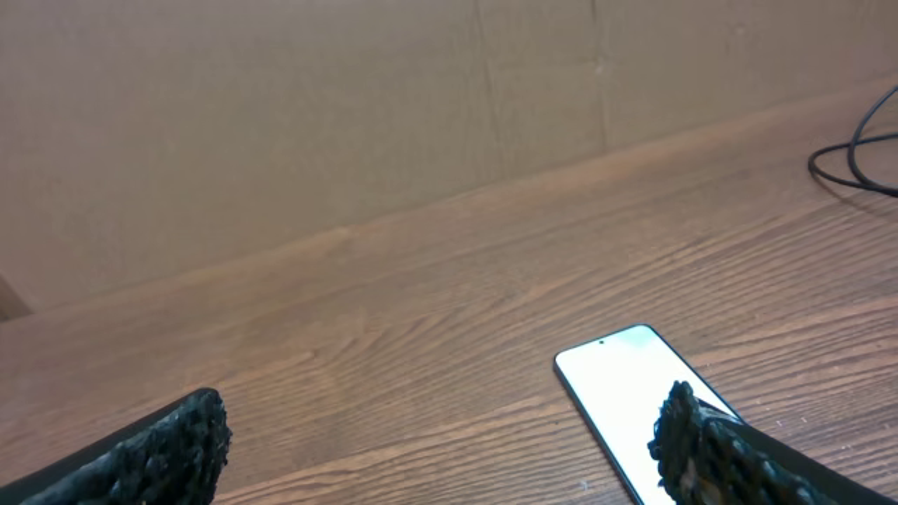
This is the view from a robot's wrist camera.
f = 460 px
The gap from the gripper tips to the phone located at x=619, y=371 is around 0.234m.
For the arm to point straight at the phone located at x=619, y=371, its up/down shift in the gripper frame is 0.127m down.
